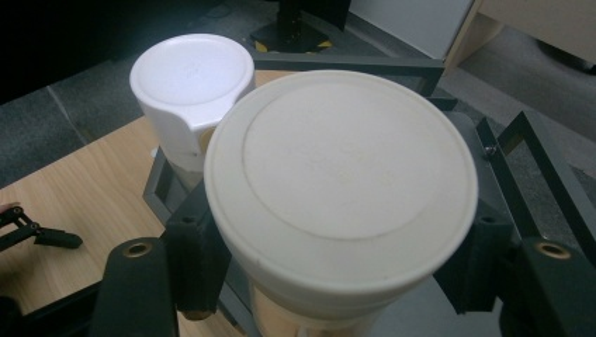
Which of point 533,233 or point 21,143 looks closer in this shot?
point 533,233

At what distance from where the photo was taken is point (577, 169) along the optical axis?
1.125m

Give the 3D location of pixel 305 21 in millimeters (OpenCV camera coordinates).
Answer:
(46, -816, 1691)

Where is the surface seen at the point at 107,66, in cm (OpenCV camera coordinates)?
(-91.4, -49.1, 146.1)

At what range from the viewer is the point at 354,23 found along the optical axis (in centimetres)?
173.1

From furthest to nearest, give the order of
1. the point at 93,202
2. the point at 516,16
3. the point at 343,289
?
the point at 516,16 → the point at 93,202 → the point at 343,289

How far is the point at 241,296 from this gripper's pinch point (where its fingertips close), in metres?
0.118

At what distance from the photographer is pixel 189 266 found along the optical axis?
0.068m

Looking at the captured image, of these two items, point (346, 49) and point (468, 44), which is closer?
point (468, 44)

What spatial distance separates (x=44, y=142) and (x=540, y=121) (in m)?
1.504

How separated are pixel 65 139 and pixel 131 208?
1.110 meters

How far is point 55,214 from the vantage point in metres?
0.352

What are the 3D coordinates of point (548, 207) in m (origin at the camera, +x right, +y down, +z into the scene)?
(0.863, 0.133, 1.042)

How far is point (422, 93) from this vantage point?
0.867ft

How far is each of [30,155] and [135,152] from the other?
1080 mm

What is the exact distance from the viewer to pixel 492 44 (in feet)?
5.211

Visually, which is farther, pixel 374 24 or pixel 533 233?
pixel 374 24

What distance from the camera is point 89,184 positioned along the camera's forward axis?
374 millimetres

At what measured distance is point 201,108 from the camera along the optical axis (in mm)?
122

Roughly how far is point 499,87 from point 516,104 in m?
0.116

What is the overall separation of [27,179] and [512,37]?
2066 millimetres

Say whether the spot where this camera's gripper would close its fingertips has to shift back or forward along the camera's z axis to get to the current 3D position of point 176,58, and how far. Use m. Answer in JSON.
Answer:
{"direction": "forward", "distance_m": 0.030}

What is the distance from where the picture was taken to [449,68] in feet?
4.673

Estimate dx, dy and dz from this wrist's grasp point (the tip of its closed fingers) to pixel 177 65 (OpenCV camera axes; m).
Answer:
(-0.064, -0.054, 0.027)

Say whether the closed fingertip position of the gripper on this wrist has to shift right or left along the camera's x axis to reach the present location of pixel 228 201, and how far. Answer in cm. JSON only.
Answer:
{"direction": "left", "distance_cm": 2.1}

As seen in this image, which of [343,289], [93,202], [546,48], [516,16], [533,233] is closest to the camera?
[343,289]

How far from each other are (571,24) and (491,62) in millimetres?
493
